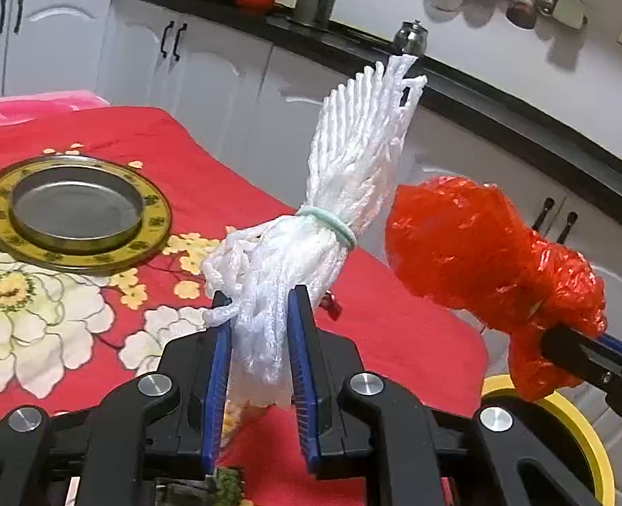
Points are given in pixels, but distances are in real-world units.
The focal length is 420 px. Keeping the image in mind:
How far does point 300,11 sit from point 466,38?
56.0 centimetres

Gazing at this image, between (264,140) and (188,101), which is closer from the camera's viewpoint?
(264,140)

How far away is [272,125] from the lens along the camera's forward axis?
3.469 ft

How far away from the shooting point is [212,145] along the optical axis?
1197mm

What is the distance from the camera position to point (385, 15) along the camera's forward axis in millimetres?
1306

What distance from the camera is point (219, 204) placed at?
18.36 inches

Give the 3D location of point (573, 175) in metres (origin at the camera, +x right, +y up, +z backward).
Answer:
(0.509, 0.130, -0.686)

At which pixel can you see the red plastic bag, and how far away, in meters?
[481,249], 0.161 meters

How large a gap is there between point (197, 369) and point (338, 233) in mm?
73

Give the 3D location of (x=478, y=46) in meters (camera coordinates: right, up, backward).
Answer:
(0.571, 0.648, -1.188)

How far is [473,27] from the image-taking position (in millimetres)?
1172

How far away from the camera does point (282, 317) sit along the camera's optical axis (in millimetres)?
115

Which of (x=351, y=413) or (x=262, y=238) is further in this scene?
(x=262, y=238)

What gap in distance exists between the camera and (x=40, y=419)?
0.06m

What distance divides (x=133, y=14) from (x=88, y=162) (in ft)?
3.75

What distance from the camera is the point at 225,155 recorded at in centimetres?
117.7

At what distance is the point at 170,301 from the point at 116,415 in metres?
0.28

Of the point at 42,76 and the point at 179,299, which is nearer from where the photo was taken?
the point at 179,299
